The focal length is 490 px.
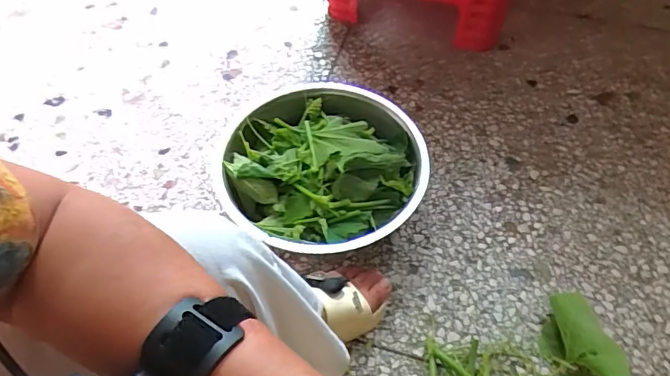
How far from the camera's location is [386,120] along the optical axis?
830 mm

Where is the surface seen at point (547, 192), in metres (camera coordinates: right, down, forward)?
(0.373, 0.009, 0.860)

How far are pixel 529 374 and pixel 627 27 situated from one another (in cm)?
80.7

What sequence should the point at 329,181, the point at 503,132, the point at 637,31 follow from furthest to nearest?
the point at 637,31 → the point at 503,132 → the point at 329,181

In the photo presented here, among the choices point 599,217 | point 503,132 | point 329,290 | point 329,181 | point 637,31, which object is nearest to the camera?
point 329,290

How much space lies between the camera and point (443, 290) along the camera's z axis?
2.496ft

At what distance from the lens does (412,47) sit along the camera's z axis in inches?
42.14

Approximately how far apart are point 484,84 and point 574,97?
6.92 inches

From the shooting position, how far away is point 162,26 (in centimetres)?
111.8

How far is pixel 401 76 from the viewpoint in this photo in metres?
1.020

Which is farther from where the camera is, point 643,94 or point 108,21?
point 108,21

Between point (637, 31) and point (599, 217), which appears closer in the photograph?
point (599, 217)

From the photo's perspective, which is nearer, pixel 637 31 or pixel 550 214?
pixel 550 214

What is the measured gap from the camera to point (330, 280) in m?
0.664

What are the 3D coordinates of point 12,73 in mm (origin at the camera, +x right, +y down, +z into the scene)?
(-673, -238, 1041)

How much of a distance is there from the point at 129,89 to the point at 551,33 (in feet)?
2.938

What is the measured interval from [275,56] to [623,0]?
0.779 metres

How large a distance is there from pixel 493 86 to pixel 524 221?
0.316 metres

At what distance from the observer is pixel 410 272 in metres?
0.778

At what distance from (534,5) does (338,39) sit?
18.25 inches

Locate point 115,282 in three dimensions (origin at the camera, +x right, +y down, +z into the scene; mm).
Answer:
(-108, 46, 238)

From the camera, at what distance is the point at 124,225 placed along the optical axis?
0.258 meters

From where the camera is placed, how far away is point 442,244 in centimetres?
81.0
